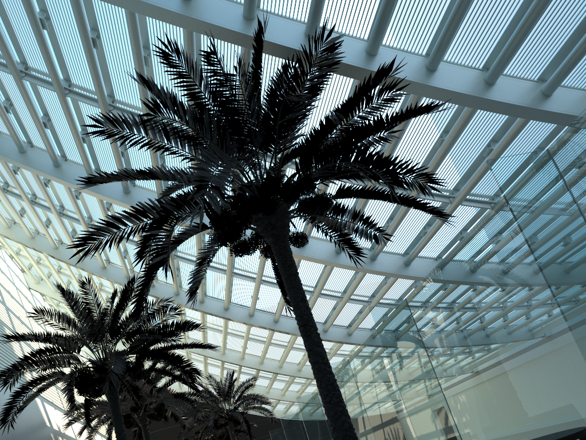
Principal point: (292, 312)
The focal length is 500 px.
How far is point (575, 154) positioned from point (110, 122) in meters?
5.14

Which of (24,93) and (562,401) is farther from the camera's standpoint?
(24,93)

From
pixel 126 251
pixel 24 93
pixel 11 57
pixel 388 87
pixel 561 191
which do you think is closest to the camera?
pixel 561 191

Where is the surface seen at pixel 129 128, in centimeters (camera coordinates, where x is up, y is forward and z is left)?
(230, 624, 205)

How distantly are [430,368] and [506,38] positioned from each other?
17.1ft

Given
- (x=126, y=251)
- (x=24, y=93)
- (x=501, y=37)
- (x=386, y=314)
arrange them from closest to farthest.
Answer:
(x=386, y=314)
(x=501, y=37)
(x=24, y=93)
(x=126, y=251)

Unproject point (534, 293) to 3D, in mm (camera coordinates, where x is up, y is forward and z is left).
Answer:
(157, 4049, -1957)

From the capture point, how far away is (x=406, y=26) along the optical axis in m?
32.6

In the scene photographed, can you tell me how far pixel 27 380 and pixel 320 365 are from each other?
1224 cm

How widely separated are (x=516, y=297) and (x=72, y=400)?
823cm

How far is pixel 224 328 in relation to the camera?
2075cm

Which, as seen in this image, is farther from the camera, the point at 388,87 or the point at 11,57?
the point at 11,57

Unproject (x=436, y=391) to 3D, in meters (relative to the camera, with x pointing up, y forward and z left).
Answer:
(-0.92, 5.85, -1.69)

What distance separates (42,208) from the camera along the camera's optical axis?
1587cm

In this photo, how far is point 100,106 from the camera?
10145 mm

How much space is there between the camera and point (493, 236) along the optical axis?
4.37m

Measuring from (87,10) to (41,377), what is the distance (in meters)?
7.34

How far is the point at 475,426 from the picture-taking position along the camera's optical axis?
5.34 metres

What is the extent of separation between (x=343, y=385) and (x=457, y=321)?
3.73 meters

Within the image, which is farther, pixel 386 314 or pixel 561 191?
pixel 386 314

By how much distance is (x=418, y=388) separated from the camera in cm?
583

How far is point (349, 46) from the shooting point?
7594mm

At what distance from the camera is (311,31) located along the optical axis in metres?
7.43
